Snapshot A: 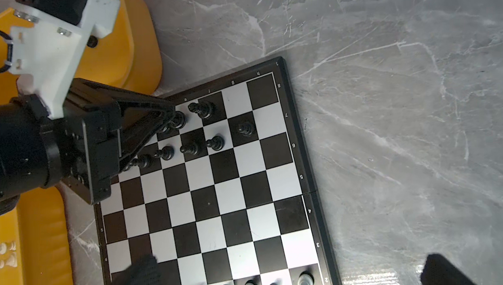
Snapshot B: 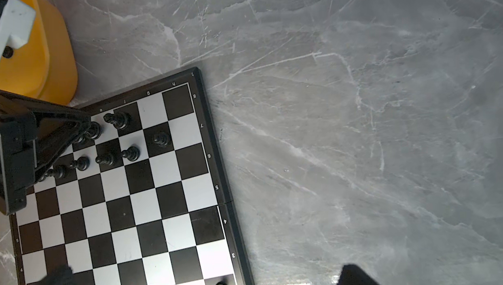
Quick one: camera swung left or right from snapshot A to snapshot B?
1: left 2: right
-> 2
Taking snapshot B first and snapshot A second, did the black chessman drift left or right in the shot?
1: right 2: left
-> 1
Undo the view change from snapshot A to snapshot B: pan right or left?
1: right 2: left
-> 2
